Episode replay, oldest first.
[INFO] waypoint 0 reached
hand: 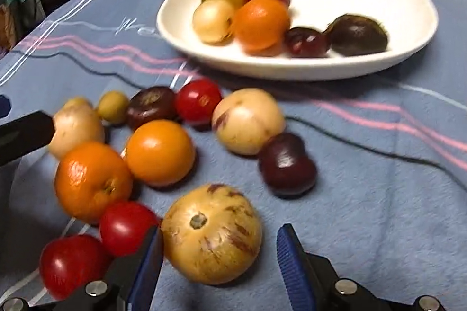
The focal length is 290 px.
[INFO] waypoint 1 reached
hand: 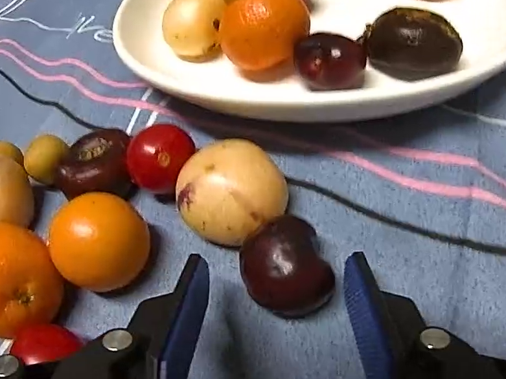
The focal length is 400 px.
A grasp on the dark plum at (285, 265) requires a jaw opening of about 2.6cm.
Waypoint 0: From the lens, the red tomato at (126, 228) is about 12.9cm away.
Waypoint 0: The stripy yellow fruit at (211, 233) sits 11.3cm from the camera.
